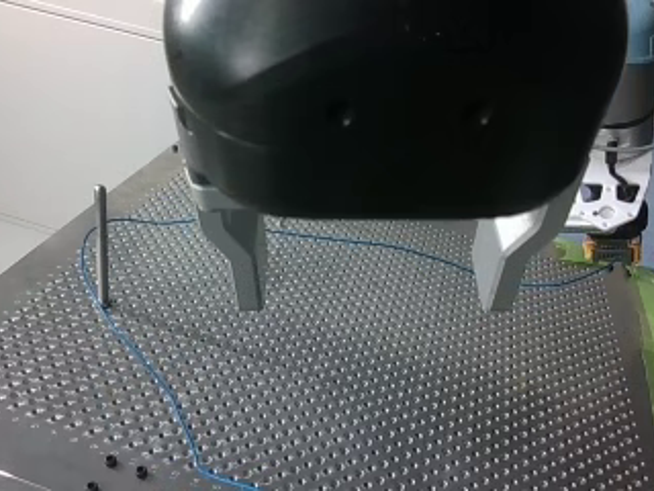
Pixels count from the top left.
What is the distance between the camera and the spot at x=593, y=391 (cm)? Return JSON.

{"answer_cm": 75.6}

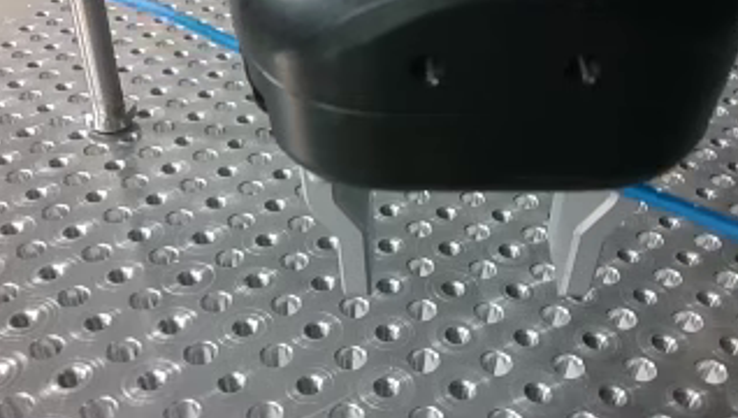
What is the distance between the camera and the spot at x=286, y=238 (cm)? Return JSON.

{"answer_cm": 23.4}

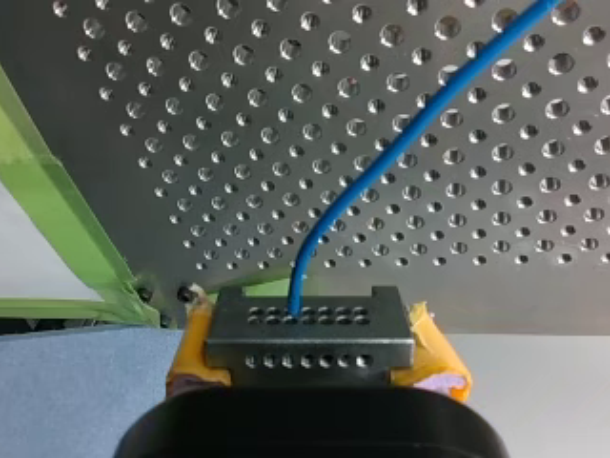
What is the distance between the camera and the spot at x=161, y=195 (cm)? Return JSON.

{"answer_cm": 31.1}

